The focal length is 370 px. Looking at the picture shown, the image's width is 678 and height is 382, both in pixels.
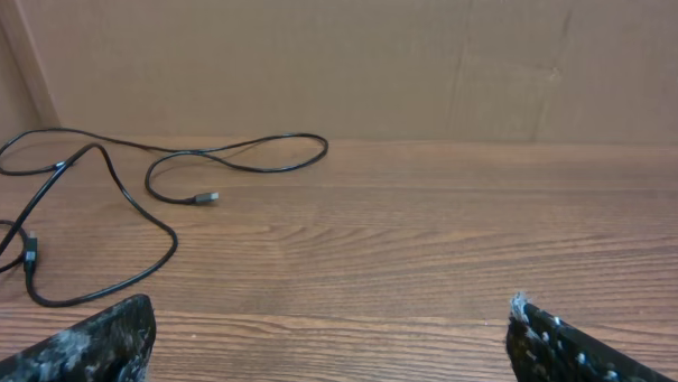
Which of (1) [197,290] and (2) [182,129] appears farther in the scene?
(2) [182,129]

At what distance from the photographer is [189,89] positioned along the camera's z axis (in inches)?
23.10

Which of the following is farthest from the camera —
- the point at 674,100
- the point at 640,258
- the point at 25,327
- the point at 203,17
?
the point at 674,100

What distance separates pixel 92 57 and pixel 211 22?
20.5 centimetres

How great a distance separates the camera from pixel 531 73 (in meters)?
0.56

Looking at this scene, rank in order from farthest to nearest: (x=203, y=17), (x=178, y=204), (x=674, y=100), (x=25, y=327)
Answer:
(x=674, y=100)
(x=203, y=17)
(x=178, y=204)
(x=25, y=327)

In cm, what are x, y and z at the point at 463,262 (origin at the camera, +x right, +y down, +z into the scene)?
(12.1, 7.0, 35.5)

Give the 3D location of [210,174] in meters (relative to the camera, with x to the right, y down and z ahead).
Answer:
(-0.179, -0.023, 0.505)

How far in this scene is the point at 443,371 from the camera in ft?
0.84

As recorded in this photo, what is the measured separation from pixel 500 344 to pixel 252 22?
513mm

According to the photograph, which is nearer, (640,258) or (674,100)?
(640,258)

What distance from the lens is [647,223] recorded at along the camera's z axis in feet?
1.36

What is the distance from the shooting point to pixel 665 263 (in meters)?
0.35

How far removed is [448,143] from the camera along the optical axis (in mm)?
599

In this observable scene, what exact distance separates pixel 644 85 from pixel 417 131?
1.165 ft

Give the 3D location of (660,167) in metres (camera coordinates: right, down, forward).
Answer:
(0.473, -0.035, 0.533)

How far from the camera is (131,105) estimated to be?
23.79 inches

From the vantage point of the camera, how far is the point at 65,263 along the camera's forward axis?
34.6cm

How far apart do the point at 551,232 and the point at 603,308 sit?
106 millimetres

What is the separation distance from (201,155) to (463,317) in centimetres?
43.2

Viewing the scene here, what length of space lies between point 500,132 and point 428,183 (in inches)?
8.37

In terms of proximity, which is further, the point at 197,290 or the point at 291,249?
the point at 291,249

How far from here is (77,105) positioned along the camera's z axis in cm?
60.7
